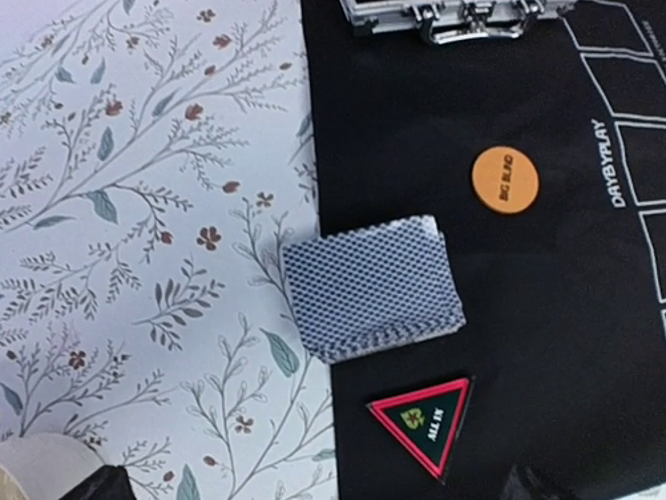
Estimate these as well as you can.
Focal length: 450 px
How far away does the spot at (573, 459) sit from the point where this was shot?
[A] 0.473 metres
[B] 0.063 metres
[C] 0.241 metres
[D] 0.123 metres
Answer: C
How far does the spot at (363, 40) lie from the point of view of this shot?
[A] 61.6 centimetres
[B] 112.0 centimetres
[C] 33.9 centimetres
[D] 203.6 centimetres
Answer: C
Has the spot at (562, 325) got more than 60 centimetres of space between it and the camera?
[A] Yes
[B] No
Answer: B
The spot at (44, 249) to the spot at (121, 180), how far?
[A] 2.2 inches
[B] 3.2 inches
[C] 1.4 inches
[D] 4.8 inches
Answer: B
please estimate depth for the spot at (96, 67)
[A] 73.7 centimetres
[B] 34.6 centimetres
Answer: B
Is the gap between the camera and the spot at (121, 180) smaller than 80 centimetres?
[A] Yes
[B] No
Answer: A
